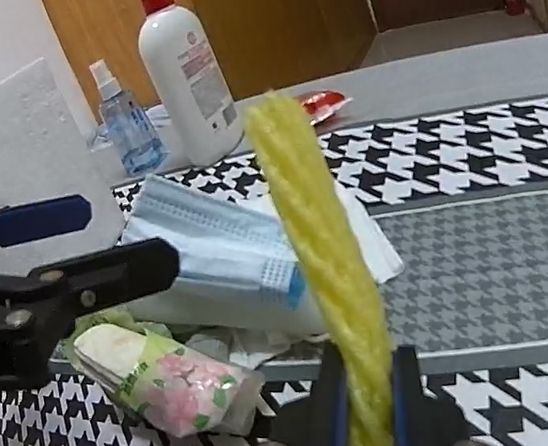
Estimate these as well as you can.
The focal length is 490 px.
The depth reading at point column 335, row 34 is 106.2 inches.
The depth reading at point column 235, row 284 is 7.9 inches.
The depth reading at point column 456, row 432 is 3.1 inches.
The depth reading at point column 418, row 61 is 18.7 inches.
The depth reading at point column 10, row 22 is 55.8 inches.
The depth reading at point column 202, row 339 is 9.0 inches.
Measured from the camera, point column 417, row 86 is 16.6 inches away.
